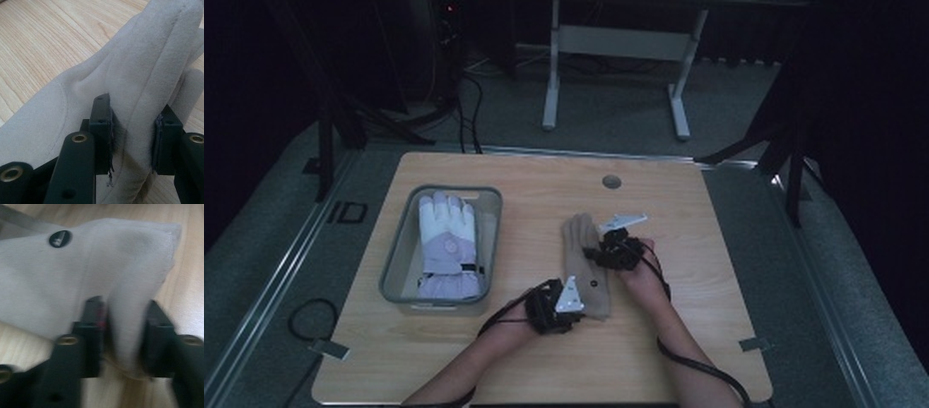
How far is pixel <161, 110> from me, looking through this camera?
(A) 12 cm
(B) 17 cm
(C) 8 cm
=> C
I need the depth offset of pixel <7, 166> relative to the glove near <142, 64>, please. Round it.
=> -2 cm
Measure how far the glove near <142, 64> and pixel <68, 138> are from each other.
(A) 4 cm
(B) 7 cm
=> A
